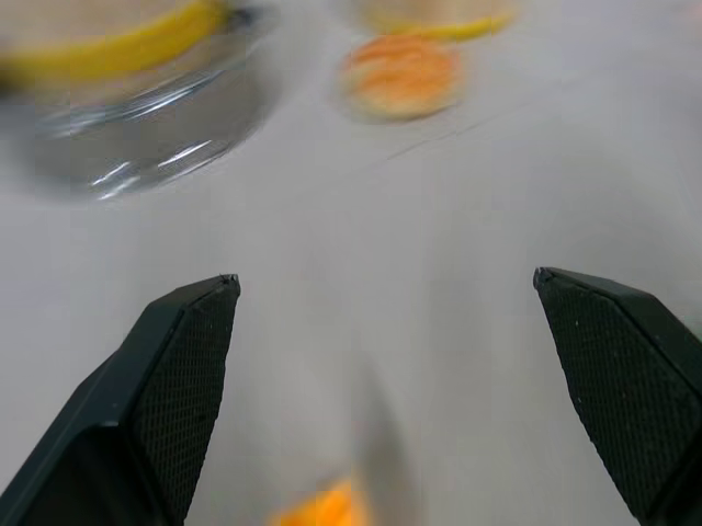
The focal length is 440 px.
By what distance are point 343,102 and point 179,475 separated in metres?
0.342

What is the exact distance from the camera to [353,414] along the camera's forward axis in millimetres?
192

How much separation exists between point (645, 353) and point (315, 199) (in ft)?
0.809

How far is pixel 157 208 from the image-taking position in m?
0.294

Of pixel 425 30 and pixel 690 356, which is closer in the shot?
pixel 690 356

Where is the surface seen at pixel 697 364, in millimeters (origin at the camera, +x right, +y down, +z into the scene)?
(49, 14, 60)

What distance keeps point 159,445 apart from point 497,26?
47.9 centimetres

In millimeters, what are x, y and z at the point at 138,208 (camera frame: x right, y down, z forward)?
(-145, -38, 294)

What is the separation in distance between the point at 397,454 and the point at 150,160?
0.255 metres

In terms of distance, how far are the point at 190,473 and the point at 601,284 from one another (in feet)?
0.267

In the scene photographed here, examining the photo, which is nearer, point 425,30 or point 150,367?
point 150,367

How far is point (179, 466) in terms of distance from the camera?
0.220 ft

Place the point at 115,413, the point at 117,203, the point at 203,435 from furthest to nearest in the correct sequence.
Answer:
the point at 117,203 > the point at 203,435 > the point at 115,413

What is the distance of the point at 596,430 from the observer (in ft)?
0.259

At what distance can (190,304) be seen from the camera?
75mm

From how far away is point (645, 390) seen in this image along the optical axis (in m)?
0.065

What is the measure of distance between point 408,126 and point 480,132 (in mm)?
55

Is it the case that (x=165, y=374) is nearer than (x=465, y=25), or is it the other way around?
(x=165, y=374)

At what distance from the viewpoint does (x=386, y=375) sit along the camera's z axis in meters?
0.203

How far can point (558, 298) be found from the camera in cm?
9.3

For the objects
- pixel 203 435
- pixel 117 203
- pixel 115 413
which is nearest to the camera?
pixel 115 413

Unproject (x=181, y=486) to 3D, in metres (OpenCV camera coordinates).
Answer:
(-0.027, 0.035, 0.068)

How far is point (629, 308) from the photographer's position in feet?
0.233
